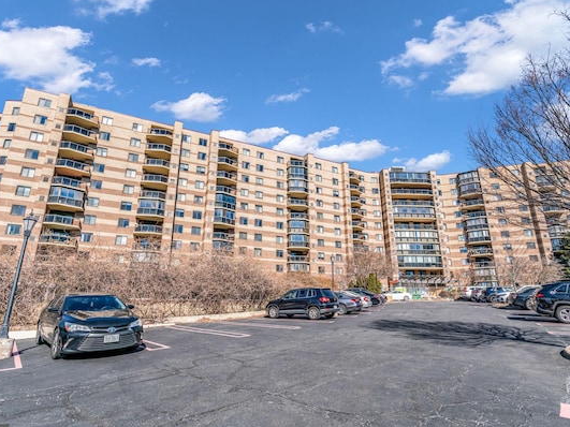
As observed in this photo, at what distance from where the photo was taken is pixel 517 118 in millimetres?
7515

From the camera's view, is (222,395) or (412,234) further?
(412,234)

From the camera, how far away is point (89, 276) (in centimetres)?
1367

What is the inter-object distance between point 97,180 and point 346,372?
43276mm

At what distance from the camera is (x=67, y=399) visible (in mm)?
4261

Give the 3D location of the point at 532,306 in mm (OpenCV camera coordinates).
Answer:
(16543, 6232, 19414)

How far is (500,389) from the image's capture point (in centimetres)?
462

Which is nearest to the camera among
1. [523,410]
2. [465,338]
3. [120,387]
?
[523,410]

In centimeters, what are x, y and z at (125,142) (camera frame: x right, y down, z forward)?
(-2366, -1049, 4197)

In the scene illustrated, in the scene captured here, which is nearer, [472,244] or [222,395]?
[222,395]

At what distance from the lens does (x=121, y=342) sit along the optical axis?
6.95 m

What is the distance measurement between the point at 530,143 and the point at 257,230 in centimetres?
4320

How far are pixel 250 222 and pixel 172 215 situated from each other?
12.9 metres

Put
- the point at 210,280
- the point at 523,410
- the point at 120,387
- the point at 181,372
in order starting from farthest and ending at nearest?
1. the point at 210,280
2. the point at 181,372
3. the point at 120,387
4. the point at 523,410

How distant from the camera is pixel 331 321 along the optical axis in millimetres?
14944

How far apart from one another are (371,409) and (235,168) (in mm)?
48382

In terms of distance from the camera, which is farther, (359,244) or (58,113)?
(359,244)

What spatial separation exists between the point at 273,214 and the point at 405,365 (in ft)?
150

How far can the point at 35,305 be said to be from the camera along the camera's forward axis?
12.0m

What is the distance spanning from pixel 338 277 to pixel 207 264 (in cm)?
3704

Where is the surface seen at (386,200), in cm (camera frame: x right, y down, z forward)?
(2298, -293, 6537)

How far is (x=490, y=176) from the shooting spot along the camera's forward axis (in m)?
8.83

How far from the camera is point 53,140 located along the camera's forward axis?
36075 millimetres
